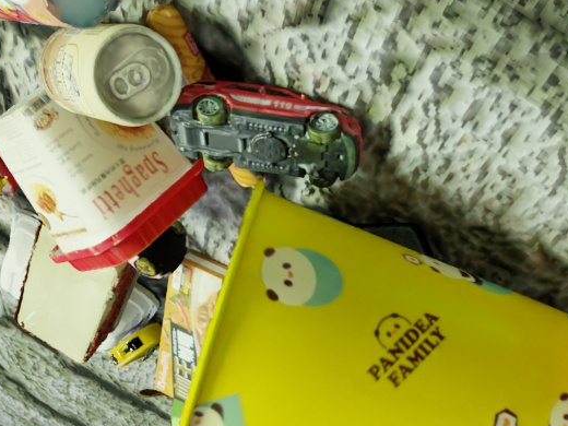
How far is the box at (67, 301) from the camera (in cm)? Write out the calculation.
Endpoints: (24, 267), (121, 314)
True size ≈ 9.9 cm
Size in the image = sqrt((121 - 24)^2 + (314 - 267)^2) = 108 px
Focal length ≈ 1000 px
Depth = focal length * true size / size in the image = 1000 * 9.9 / 108 = 91.7 cm
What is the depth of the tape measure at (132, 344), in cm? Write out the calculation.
Endpoints: (112, 359), (161, 324)
True size ≈ 6.7 cm
Size in the image = sqrt((161 - 112)^2 + (359 - 324)^2) = 60 px
Depth = focal length * true size / size in the image = 1000 * 6.7 / 60 = 111.7 cm
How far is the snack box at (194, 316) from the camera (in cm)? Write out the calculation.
Endpoints: (203, 256), (162, 394)
True size ≈ 13.3 cm
Size in the image = sqrt((203 - 162)^2 + (394 - 256)^2) = 144 px
Depth = focal length * true size / size in the image = 1000 * 13.3 / 144 = 92.4 cm
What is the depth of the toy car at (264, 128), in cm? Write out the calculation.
Endpoints: (169, 114), (362, 147)
True size ≈ 12.2 cm
Size in the image = sqrt((362 - 169)^2 + (147 - 114)^2) = 196 px
Depth = focal length * true size / size in the image = 1000 * 12.2 / 196 = 62.2 cm
